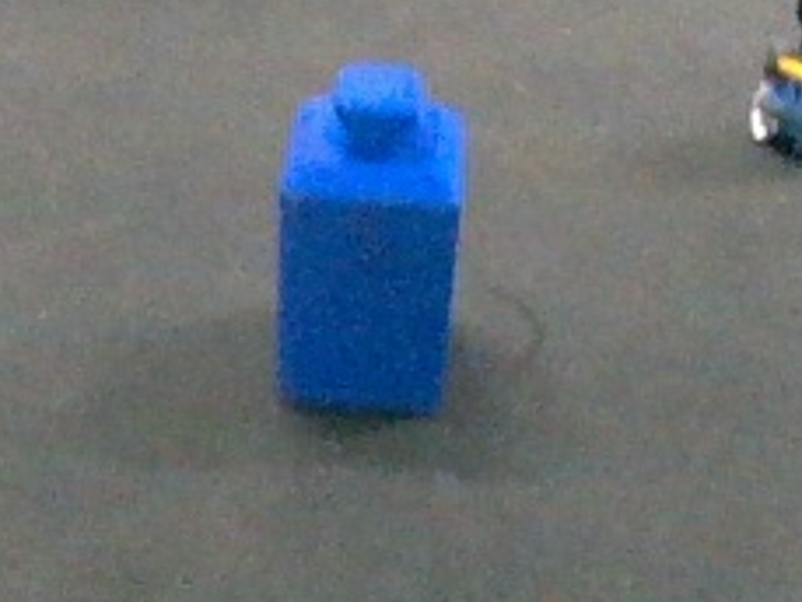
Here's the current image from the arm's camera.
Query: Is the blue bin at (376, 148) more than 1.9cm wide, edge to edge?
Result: yes
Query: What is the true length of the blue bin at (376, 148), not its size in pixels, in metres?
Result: 0.098m
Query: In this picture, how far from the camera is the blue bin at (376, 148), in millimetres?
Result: 364mm
